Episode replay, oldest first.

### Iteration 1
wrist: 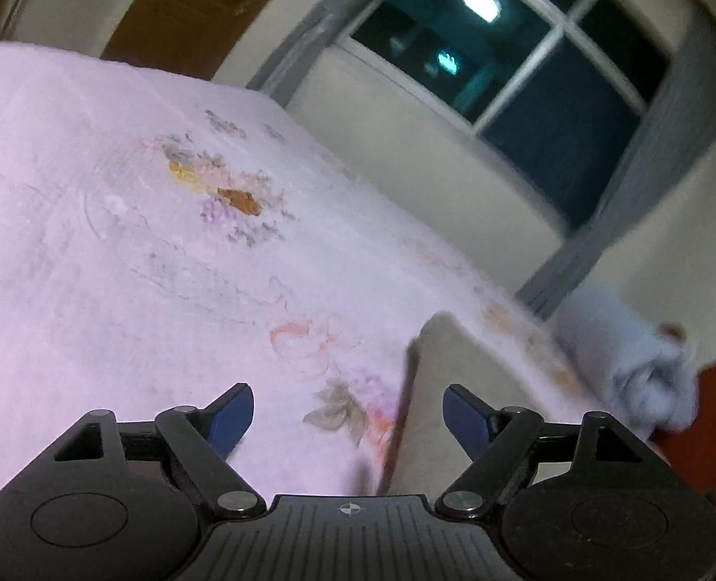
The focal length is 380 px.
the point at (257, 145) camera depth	0.61 metres
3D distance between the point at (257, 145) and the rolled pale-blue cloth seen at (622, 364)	1.09 metres
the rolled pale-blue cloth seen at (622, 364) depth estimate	0.91 metres

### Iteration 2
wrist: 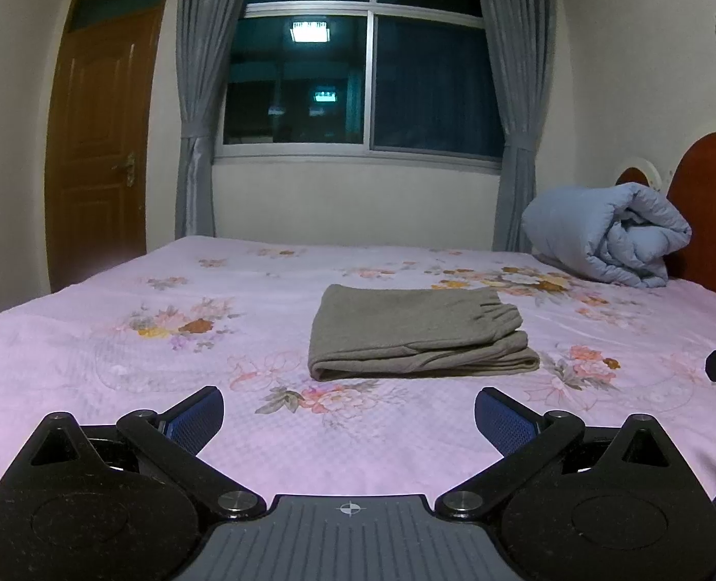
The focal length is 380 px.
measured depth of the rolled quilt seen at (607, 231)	1.01 metres
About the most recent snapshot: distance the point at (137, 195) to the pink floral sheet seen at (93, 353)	1.77 metres
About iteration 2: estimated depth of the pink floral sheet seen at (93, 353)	0.43 metres
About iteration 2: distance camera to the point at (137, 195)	1.85 metres
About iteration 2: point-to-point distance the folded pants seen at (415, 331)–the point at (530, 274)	0.80 metres
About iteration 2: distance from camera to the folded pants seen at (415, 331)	0.49 metres
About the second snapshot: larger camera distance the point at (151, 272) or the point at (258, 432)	the point at (151, 272)
